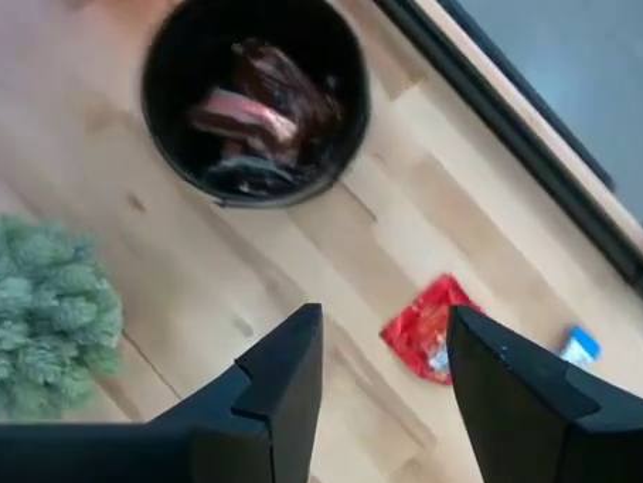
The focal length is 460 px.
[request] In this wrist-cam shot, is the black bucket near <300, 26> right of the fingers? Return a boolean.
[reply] False
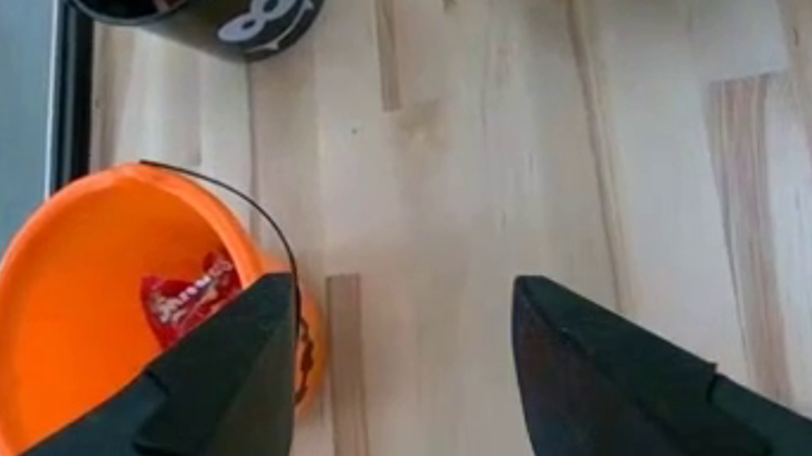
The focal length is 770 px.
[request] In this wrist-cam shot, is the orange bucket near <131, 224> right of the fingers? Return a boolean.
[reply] False
